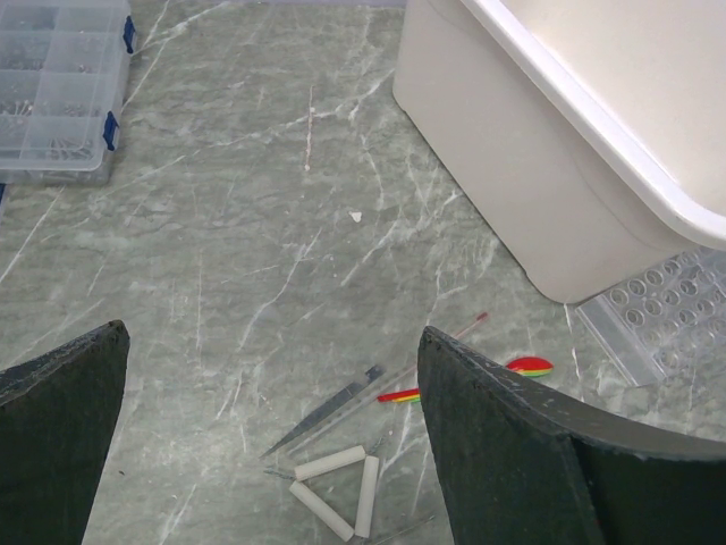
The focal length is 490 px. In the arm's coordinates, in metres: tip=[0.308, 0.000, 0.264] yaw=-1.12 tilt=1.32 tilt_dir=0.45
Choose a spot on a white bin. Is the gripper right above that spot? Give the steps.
White bin: pixel (589, 105)
Where the gripper would land: (278, 434)
Gap right in the picture ≈ 0.174 m
Gap up in the picture ≈ 0.159 m
Picture right, in the arm's axes = (cos(yaw), sin(yaw)) = (cos(-1.12), sin(-1.12)) = (0.436, -0.900)
Picture up, in the arm's axes = (-sin(yaw), cos(yaw)) = (0.900, 0.436)
Move = gap right * picture right + gap up * picture up = 0.174 * (0.436, -0.900) + 0.159 * (0.900, 0.436) = (0.219, -0.087) m
Target = tip + move = (0.308, 0.000) + (0.219, -0.087) = (0.527, -0.087) m
Distance to move = sqrt(0.219^2 + (-0.087)^2) = 0.236 m
Lined up (within 0.02 m)? 0.236 >= 0.02, so no
